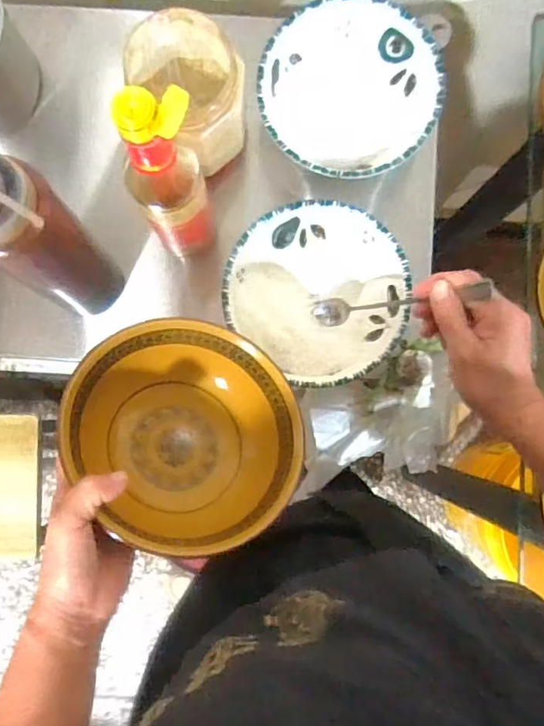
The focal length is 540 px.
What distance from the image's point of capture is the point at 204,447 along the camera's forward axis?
47.5cm

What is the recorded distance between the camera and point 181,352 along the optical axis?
1.568 feet

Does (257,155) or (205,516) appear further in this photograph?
(257,155)

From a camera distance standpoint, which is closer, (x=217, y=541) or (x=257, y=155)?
(x=217, y=541)

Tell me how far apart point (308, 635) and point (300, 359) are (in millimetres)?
276

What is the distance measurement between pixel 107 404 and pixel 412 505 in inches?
41.36

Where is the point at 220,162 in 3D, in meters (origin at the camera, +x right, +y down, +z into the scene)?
(-0.051, -0.199, 0.542)

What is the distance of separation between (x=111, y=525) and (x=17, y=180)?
23.5cm

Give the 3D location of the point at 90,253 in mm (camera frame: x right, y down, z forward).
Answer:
(-165, -99, 490)

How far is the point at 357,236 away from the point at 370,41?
0.20 meters

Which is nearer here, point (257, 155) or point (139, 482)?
point (139, 482)

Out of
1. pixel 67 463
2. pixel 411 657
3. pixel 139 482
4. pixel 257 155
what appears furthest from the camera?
pixel 257 155

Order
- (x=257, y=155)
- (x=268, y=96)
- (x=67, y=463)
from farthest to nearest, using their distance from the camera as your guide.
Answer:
(x=257, y=155) → (x=268, y=96) → (x=67, y=463)

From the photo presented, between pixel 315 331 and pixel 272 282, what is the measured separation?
2.67 inches

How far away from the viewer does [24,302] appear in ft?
2.04

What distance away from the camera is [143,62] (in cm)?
50.8

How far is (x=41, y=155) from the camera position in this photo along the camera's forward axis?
2.117ft

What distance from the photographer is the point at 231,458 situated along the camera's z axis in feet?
1.56

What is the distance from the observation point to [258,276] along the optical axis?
1.805ft

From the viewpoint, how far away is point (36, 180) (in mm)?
363

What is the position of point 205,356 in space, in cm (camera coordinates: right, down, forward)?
(-5.9, -0.6, 48.3)

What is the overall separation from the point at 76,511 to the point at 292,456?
175 millimetres

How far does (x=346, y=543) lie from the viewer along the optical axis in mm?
464
